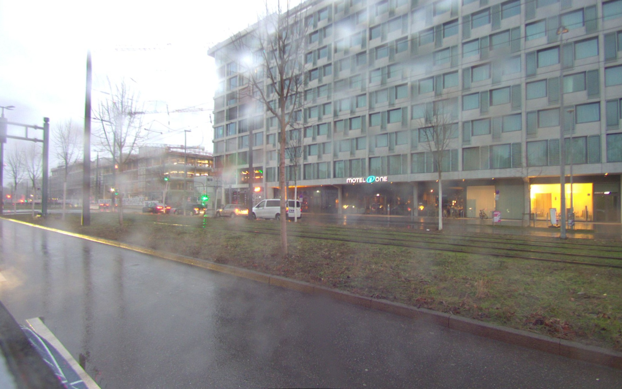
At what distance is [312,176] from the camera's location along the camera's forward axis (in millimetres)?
48714

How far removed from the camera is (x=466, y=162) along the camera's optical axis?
34.8 metres

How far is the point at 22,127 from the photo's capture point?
75.6 ft

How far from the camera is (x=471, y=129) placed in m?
34.4

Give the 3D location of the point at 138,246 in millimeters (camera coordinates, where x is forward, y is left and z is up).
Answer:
(9512, 4931, -1511)

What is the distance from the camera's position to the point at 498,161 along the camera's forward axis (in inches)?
1069

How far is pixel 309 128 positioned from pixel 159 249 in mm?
5050

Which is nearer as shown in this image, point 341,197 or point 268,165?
point 341,197

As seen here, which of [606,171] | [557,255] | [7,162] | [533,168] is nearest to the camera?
[557,255]

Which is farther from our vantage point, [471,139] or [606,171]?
[471,139]

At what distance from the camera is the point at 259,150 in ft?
197

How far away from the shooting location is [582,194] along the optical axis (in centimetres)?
2986

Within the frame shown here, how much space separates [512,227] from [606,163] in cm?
1003

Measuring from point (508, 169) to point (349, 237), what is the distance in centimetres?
2742

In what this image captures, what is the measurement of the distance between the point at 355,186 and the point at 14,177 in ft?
130

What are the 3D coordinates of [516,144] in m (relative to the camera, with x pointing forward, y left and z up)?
(31.79, -20.67, 4.68)

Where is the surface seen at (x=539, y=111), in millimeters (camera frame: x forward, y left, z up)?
(30833, -22238, 7584)

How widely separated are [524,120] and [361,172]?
1871 centimetres

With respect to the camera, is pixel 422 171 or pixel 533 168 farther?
pixel 422 171

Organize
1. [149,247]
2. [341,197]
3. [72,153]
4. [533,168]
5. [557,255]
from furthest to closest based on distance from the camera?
[341,197], [533,168], [72,153], [149,247], [557,255]

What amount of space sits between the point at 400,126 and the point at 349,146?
7630 mm

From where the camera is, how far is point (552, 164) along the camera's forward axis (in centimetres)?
2967

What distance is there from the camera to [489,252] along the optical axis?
8495mm
